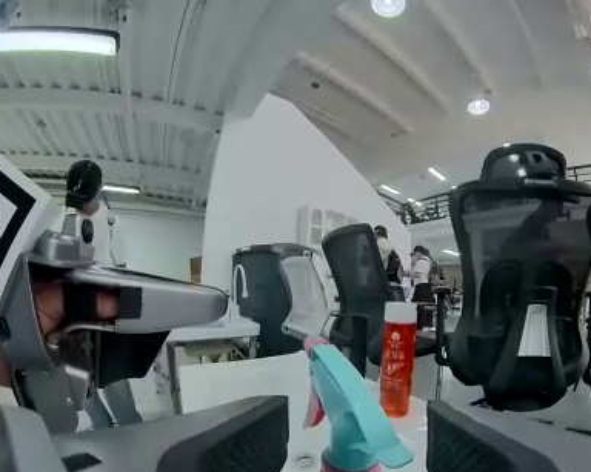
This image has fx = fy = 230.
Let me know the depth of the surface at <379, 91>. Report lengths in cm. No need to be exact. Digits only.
514
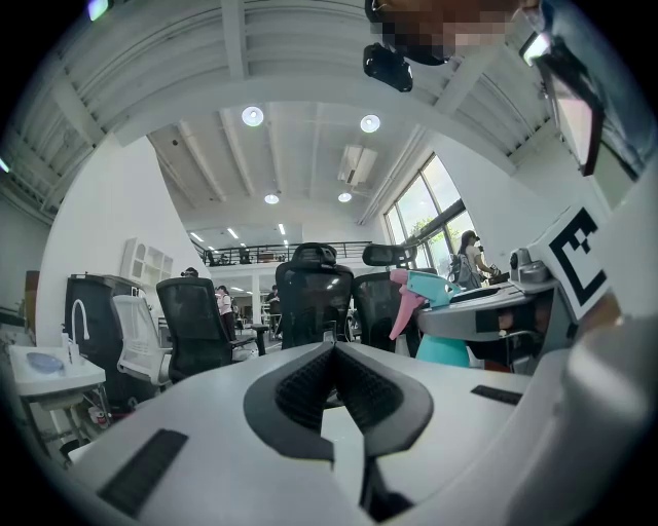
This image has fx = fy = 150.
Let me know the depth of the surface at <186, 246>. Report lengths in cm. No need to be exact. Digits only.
280
